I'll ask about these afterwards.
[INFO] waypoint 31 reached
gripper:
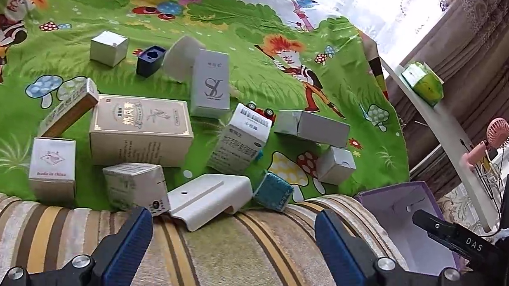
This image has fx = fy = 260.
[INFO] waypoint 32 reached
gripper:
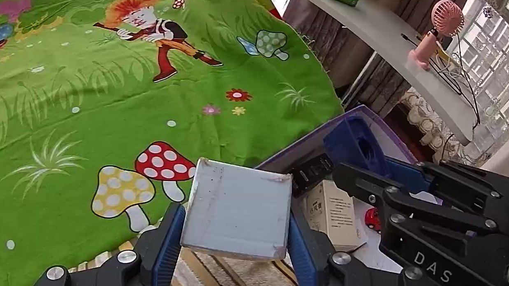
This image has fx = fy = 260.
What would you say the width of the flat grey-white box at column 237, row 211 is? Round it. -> 0.04 m
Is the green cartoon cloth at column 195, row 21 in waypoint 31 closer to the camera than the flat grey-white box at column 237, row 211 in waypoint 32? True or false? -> false
